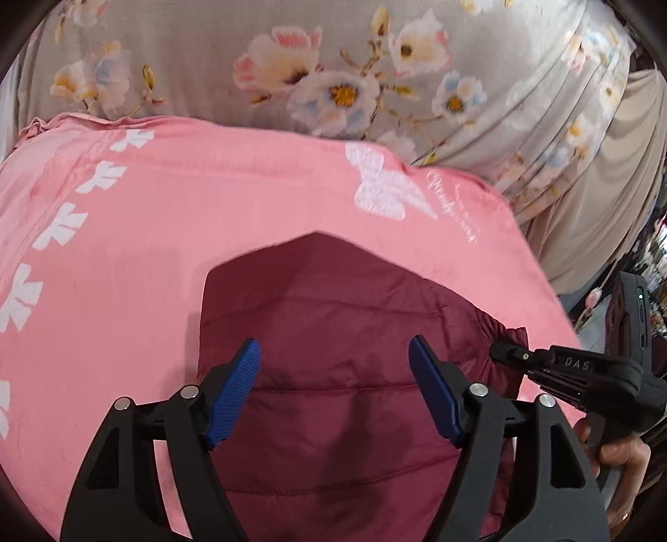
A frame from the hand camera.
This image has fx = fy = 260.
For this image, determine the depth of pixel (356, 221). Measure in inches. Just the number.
17.2
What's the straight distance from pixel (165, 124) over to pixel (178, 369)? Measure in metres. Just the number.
0.579
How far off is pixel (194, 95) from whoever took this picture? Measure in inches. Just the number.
16.8
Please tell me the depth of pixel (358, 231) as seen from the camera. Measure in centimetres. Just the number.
41.9
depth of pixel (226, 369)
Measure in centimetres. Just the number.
8.6
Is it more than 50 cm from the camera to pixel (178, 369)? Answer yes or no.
no
